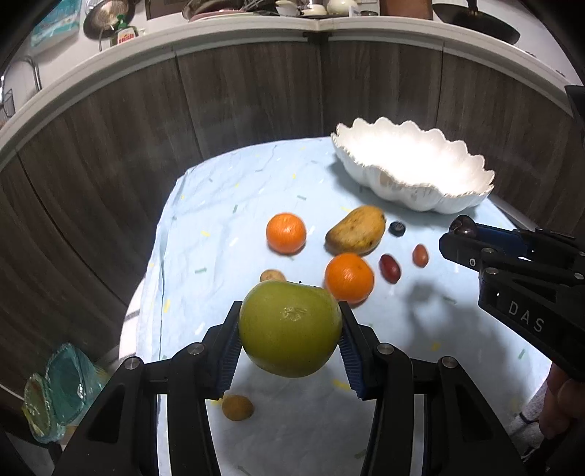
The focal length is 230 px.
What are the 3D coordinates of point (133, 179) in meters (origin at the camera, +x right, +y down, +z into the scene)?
(-0.345, -0.152, 0.391)

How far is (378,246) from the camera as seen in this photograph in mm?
246

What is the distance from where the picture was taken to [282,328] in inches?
3.15

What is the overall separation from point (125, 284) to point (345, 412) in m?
0.61

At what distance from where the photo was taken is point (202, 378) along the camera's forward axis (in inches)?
2.40

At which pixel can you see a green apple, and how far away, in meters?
(291, 330), 0.079 meters

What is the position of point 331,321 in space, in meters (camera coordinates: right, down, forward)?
(0.017, 0.029, 0.086)

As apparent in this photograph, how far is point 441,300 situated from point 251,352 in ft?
0.66

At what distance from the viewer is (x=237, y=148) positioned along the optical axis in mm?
543

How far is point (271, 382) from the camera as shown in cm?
15.7

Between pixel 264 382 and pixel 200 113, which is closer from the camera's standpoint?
pixel 264 382

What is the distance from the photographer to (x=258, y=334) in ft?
0.27

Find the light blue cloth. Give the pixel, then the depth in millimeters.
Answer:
(219, 205), 320 millimeters

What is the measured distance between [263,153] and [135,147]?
28.3cm

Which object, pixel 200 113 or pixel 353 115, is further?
pixel 353 115

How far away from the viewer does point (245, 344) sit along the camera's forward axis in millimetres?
87

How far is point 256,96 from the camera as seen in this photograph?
485mm

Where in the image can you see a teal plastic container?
(62, 395)

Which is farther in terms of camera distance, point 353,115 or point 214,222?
point 353,115

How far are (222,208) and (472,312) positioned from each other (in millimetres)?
348
